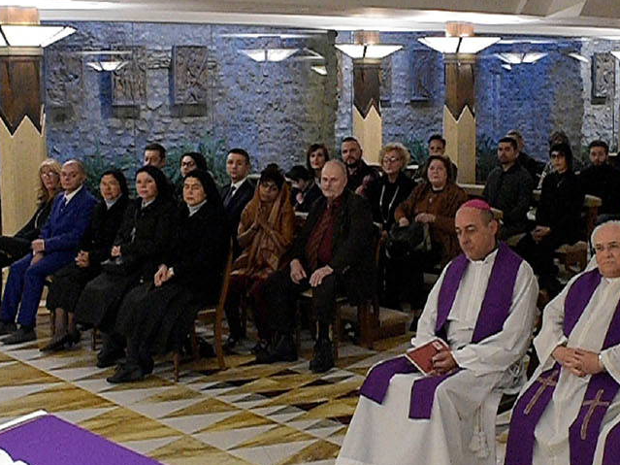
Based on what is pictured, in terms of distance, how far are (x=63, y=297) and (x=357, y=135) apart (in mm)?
7277

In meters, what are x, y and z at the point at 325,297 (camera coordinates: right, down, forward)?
(0.11, 0.45, 8.70)

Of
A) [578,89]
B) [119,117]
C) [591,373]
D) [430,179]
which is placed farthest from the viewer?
[578,89]

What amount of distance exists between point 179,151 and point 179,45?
124cm

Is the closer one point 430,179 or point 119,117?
point 430,179

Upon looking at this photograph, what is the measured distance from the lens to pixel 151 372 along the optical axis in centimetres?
874

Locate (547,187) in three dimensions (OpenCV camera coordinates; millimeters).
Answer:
(2133, -396, 11311)

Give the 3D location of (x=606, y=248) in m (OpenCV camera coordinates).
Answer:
(1.30, 0.07, 5.49)

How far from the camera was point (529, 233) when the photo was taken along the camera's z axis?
11077 millimetres

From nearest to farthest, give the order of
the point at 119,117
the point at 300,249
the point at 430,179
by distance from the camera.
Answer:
the point at 300,249 → the point at 430,179 → the point at 119,117

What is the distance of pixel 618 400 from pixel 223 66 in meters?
10.6

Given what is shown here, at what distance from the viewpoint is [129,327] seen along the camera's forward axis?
8.62 m

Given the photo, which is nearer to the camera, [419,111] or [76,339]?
[76,339]

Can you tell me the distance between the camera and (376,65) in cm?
1597

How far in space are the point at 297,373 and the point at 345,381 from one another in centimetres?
44

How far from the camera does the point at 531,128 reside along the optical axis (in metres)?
18.1

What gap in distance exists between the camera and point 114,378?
27.8 feet

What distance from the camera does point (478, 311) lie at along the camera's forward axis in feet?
19.5

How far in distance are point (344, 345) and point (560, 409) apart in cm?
435

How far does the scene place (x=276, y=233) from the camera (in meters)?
9.46

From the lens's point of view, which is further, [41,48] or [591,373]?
[41,48]

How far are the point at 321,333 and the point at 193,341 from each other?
0.91 metres

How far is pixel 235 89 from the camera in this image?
15359mm
